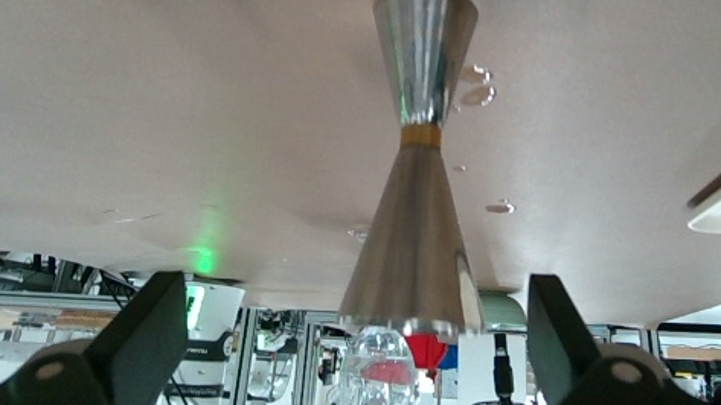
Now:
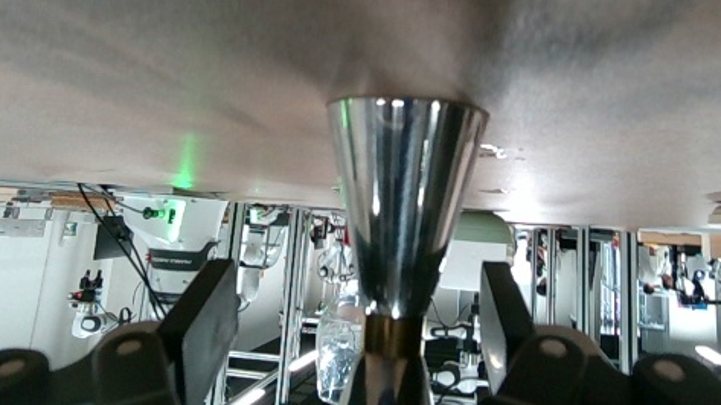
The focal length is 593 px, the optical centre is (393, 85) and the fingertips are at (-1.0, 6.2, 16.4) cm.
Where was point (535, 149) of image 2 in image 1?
[522, 76]
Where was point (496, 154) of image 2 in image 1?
[489, 90]
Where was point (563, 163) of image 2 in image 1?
[548, 108]
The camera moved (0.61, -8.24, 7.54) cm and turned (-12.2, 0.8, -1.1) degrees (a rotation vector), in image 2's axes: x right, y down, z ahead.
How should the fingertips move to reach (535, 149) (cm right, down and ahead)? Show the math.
Same point in image 1: (522, 76)
Lens distortion: small
With the camera's turn undone = (522, 76) rotated by (12.2, -0.8, 1.1) degrees = (518, -50)
Parallax in y = -50 - 149 = -199 px
Pixels from centre = -50 - 85 = -135 px
Depth = (focal length · move down - pixels from centre · move ahead) / parallax = (593 · (-8.24) - (-135) · 7.54) / (-199) = (-4886.32 - (-1017.9)) / (-199) = -3868.42 / (-199) = 19.4 cm
Right of the camera = (x - centre x) · depth / focal length = (535 - 393) · 19.4 / 593 = 4.6 cm
Down from the camera = (y - centre y) · depth / focal length = (149 - 85) · 19.4 / 593 = 2.1 cm
From the fingertips = (right, down, depth) - fingertips = (4.6, 2.1, 19.4) - (-1.0, 6.2, 16.4) = (5.6, -4.1, 3.0) cm
Between the fingers? no
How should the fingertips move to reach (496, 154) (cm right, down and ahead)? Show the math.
Same point in image 1: (489, 90)
Lens distortion: small
With the camera's turn undone = (489, 90) rotated by (12.2, -0.8, 1.1) degrees = (484, -36)
Parallax in y = -36 - 154 = -190 px
Pixels from centre = -36 - 85 = -121 px
Depth = (focal length · move down - pixels from centre · move ahead) / parallax = (593 · (-8.24) - (-121) · 7.54) / (-190) = (-4886.32 - (-912.34)) / (-190) = -3973.98 / (-190) = 20.9 cm
Right of the camera = (x - centre x) · depth / focal length = (496 - 393) · 20.9 / 593 = 3.6 cm
Down from the camera = (y - centre y) · depth / focal length = (154 - 85) · 20.9 / 593 = 2.4 cm
From the fingertips = (right, down, depth) - fingertips = (3.6, 2.4, 20.9) - (-1.0, 6.2, 16.4) = (4.6, -3.8, 4.5) cm
Between the fingers? no
